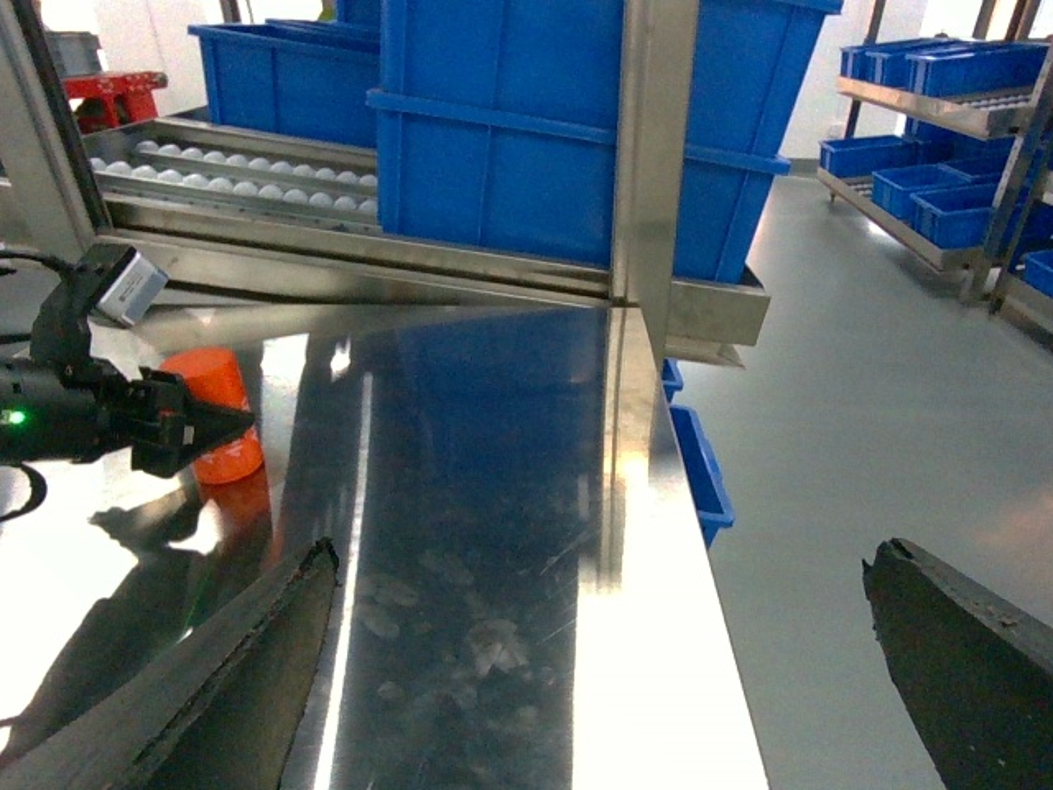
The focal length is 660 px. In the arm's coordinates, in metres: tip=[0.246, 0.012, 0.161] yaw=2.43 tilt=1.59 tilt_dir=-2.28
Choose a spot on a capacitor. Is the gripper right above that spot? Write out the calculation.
Capacitor: at (211, 387)
Going straight down, the gripper lands: below the image
Gap right in the image ≈ -0.216 m
Gap up in the image ≈ 0.285 m
Image right, in the arm's axes = (cos(yaw), sin(yaw)) = (cos(2.43), sin(2.43)) = (-0.757, 0.653)
Image up, in the arm's axes = (-sin(yaw), cos(yaw)) = (-0.653, -0.757)
Move = gap right × image right + gap up × image up = -0.216 × (-0.757, 0.653) + 0.285 × (-0.653, -0.757) = (-0.023, -0.357) m
New position = tip + move = (0.246, 0.012) + (-0.023, -0.357) = (0.223, -0.345) m
Distance to move = √((-0.023)² + (-0.357)²) = 0.358 m
Lined up (within 0.02 m)? 0.358 ≥ 0.02, so no
